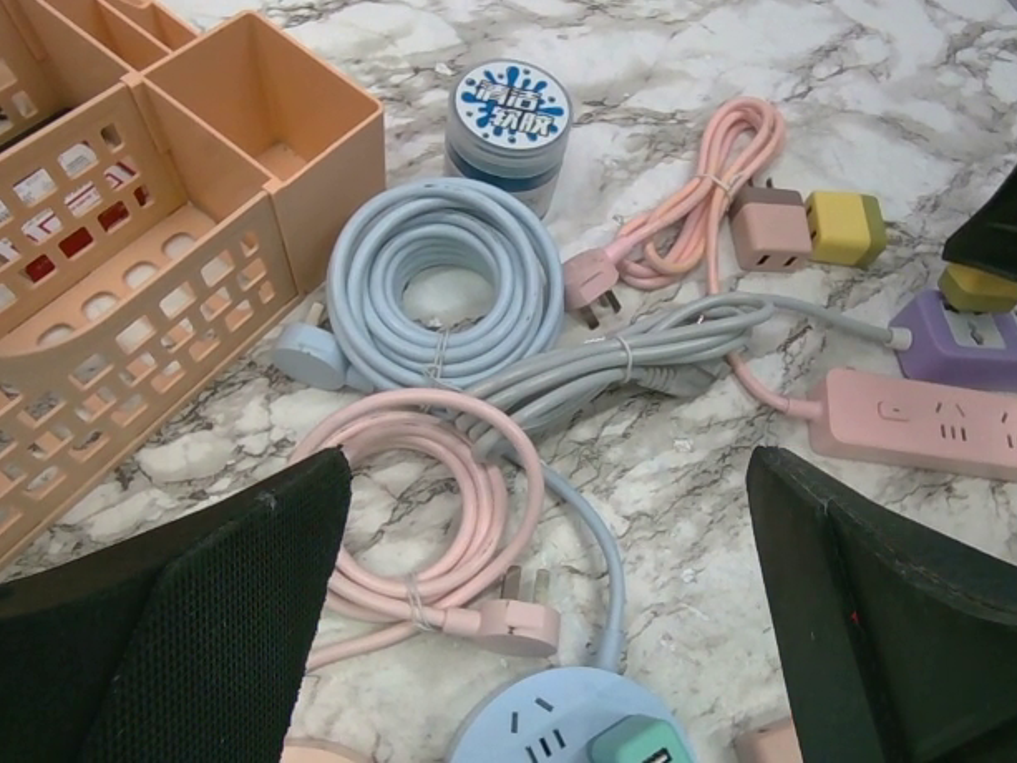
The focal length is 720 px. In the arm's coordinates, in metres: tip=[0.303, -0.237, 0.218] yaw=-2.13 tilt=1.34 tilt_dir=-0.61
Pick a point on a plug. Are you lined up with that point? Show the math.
Plug: pixel (843, 214)
Where the gripper would land if lowered vertically: (476, 601)
Error right in the picture ≈ 0.211 m
Error up in the picture ≈ 0.234 m
Picture right, in the arm's axes = (cos(yaw), sin(yaw)) = (cos(-2.13), sin(-2.13)) = (-0.531, -0.848)
Picture up, in the arm's axes = (-sin(yaw), cos(yaw)) = (0.848, -0.531)
Move = error right × picture right + error up × picture up = 0.211 × (-0.531, -0.848) + 0.234 × (0.848, -0.531) = (0.086, -0.303) m
Goal = tip + move = (0.303, -0.237) + (0.086, -0.303) = (0.389, -0.540) m
Length of the move = √(0.086² + (-0.303)²) = 0.315 m
Lined up (within 0.02 m)? 0.315 ≥ 0.02, so no
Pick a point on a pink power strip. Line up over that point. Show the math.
Pink power strip: pixel (896, 422)
Where the gripper would land if lowered vertically: (476, 601)
Error right in the picture ≈ 0.218 m
Error up in the picture ≈ 0.096 m
Picture right, in the arm's axes = (cos(yaw), sin(yaw)) = (cos(-2.13), sin(-2.13)) = (-0.531, -0.848)
Picture up, in the arm's axes = (-sin(yaw), cos(yaw)) = (0.848, -0.531)
Move = error right × picture right + error up × picture up = 0.218 × (-0.531, -0.848) + 0.096 × (0.848, -0.531) = (-0.034, -0.236) m
Goal = tip + move = (0.303, -0.237) + (-0.034, -0.236) = (0.269, -0.473) m
Length of the move = √((-0.034)² + (-0.236)²) = 0.238 m
Lined up before moving (within 0.02 m)? 0.238 ≥ 0.02, so no
